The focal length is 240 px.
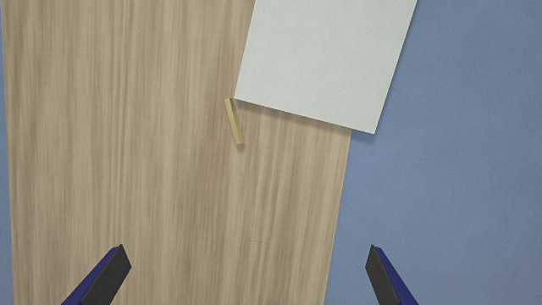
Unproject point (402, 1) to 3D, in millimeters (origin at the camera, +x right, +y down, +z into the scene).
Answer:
(80, -92, 144)

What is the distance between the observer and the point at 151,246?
0.618 feet

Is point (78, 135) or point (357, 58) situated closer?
point (357, 58)

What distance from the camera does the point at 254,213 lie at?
0.177m

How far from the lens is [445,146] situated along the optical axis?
0.159m

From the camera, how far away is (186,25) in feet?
0.536

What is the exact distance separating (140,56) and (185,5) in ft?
0.158

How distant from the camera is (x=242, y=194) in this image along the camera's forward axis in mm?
175

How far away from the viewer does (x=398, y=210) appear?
0.551ft

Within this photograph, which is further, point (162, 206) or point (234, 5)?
point (162, 206)

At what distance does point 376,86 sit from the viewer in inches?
5.96

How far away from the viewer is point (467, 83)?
153 mm

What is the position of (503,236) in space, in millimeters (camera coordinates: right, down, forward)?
(160, 58, 163)

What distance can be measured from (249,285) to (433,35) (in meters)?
0.218

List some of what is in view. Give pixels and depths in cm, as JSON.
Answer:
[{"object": "tile", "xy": [323, 58], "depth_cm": 15.2}]

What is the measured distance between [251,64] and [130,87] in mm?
92

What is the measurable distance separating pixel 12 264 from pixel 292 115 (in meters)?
0.269
